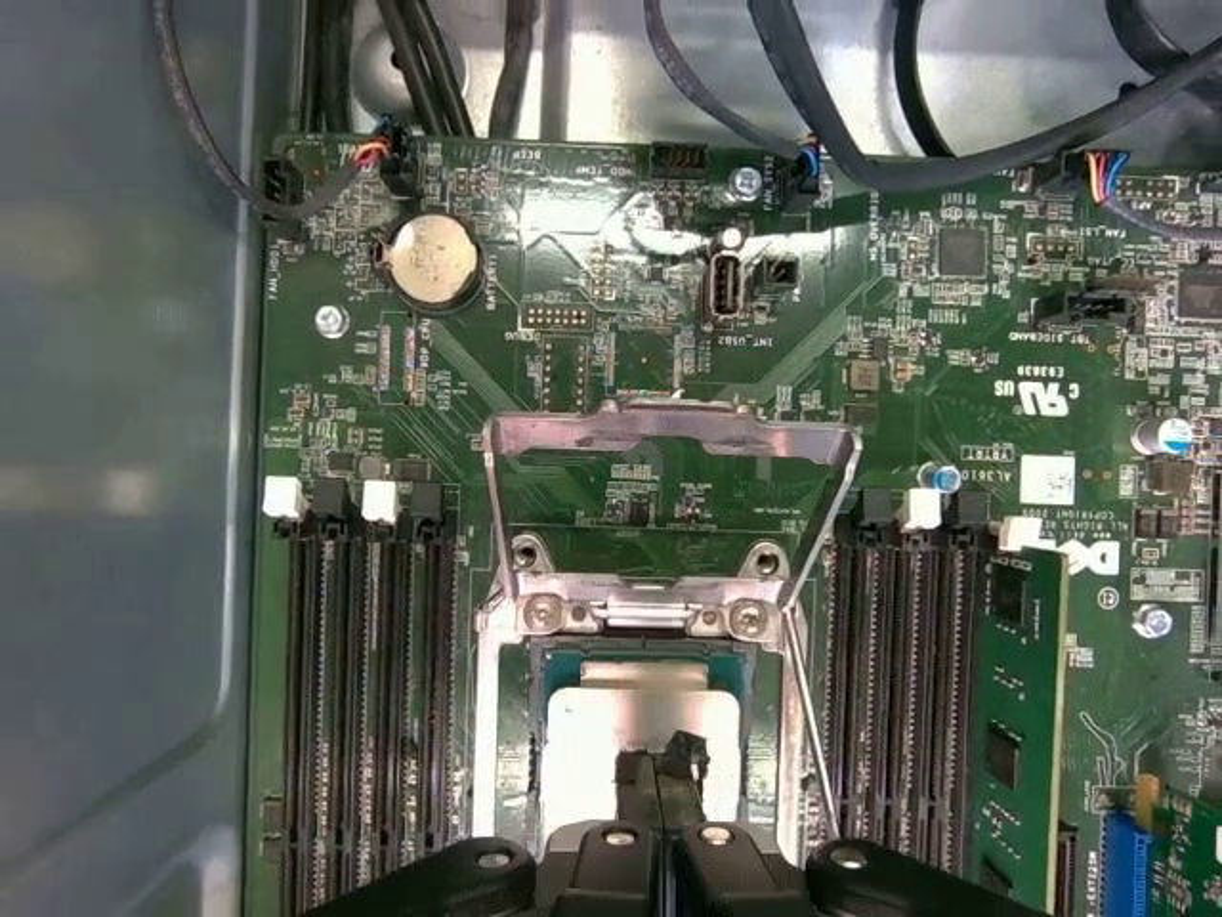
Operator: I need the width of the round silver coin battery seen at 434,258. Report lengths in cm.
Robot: roughly 2.4 centimeters
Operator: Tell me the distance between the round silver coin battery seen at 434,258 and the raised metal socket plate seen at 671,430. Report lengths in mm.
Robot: roughly 66 millimeters
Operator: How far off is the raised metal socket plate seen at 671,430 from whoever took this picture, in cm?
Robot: roughly 16.8 centimeters
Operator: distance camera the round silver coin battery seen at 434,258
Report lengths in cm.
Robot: roughly 17.0 centimeters
